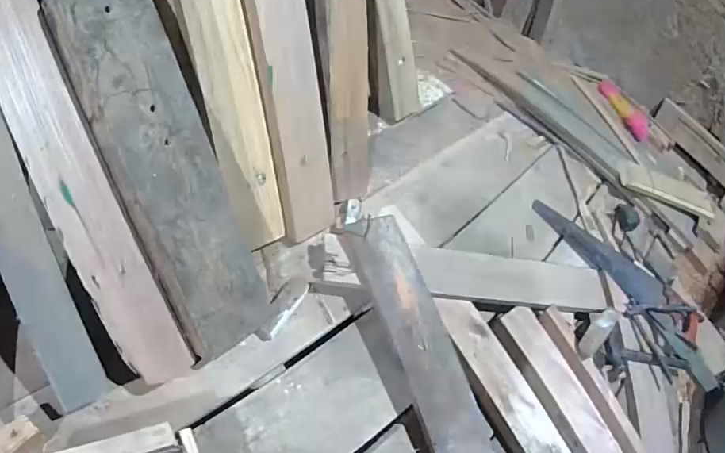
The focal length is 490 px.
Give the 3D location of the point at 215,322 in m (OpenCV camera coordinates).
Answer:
(-0.214, 0.143, 0.693)

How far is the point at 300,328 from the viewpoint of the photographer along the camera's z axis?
836mm

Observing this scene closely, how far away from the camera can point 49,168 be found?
516 millimetres

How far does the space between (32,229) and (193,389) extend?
35.1 cm

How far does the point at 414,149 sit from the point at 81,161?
815 millimetres

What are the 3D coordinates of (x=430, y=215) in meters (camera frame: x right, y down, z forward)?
(0.155, -0.024, 1.096)

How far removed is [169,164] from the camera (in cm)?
62.9

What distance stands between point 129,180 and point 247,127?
252 mm

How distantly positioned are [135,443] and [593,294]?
90.0 centimetres

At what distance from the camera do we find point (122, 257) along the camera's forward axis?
59.9cm

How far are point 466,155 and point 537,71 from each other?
21.24 inches

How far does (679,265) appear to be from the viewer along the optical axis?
3.821 feet

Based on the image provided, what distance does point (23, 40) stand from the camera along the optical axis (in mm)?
483

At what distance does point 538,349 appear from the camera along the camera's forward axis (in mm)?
876

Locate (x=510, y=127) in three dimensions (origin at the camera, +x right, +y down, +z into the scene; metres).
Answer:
(0.435, -0.275, 1.339)

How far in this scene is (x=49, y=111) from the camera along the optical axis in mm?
517

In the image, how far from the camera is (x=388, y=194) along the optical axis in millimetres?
1083
